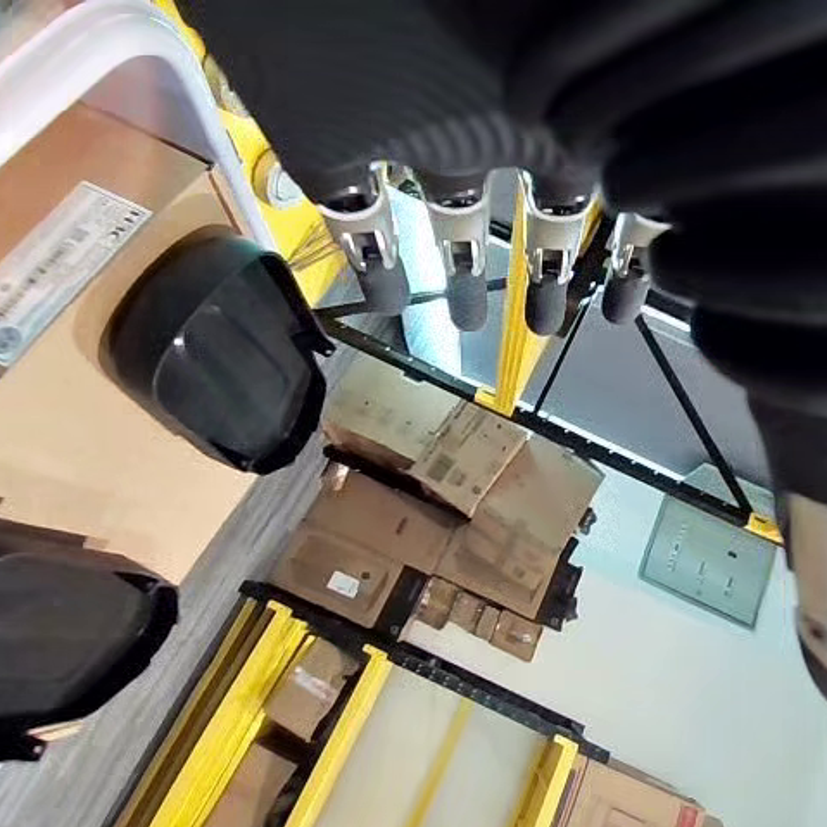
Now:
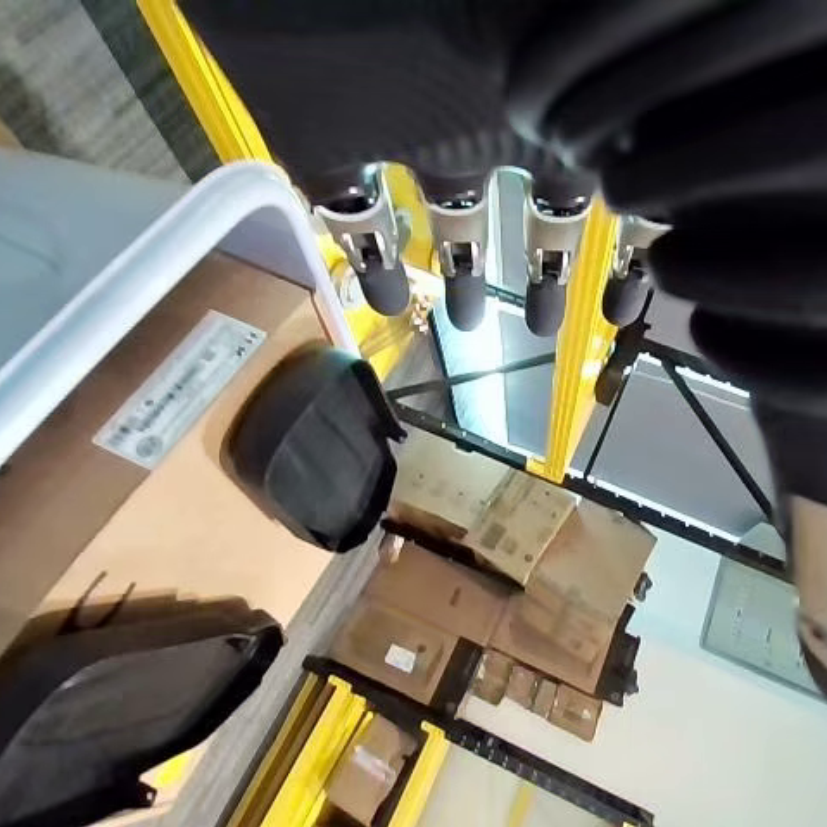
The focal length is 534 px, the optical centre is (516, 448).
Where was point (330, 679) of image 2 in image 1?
[269, 603]
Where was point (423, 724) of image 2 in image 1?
[366, 646]
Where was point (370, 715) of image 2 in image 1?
[311, 638]
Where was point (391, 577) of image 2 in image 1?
[333, 505]
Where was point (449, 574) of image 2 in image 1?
[395, 503]
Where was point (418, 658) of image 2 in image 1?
[362, 585]
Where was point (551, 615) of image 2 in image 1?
[497, 546]
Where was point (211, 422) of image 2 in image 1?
[83, 312]
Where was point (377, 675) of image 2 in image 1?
[318, 600]
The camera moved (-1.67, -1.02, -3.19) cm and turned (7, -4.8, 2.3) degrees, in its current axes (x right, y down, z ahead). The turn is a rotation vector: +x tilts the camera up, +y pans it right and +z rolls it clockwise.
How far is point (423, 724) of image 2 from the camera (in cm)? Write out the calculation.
In image 1: (366, 646)
Lens distortion: small
Corrected for the turn = (366, 646) rotated by (-7, 4.8, -2.3) degrees = (416, 725)
Shift in x = 416 - 423 = -7 px, too small to triangulate
Estimated depth ≈ 187.3 cm
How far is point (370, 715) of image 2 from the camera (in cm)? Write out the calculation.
In image 1: (311, 638)
Lens distortion: small
Corrected for the turn = (311, 638) rotated by (-7, 4.8, -2.3) degrees = (361, 716)
Shift in x = 361 - 370 = -9 px, too small to triangulate
Estimated depth ≈ 187.7 cm
